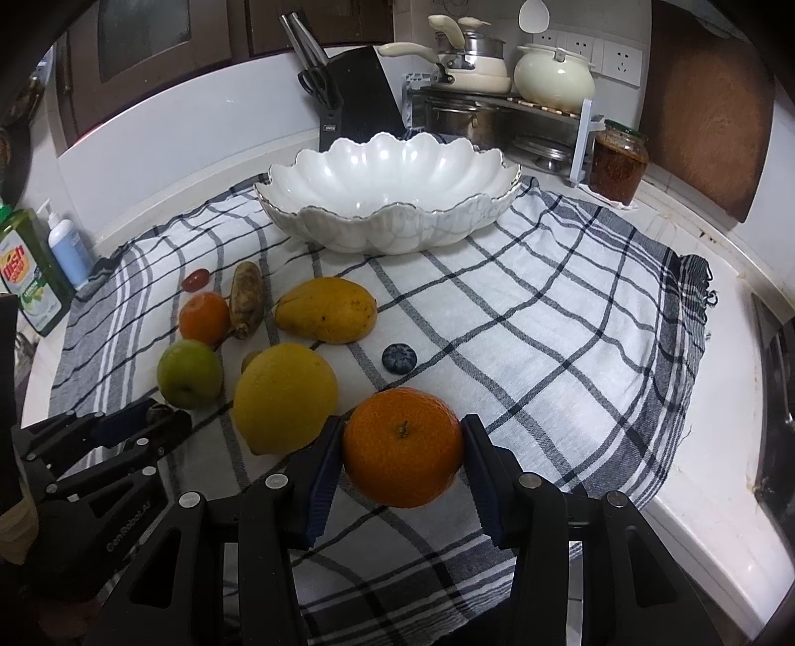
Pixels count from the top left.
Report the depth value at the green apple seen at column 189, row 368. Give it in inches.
6.2 inches
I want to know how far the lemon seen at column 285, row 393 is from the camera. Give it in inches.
5.4 inches
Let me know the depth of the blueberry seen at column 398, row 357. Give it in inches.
7.5 inches
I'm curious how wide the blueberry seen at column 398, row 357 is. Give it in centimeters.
2.2 centimeters
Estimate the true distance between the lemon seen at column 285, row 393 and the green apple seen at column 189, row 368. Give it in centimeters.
7.9 centimeters
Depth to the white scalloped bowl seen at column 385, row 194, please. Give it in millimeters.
374 millimeters
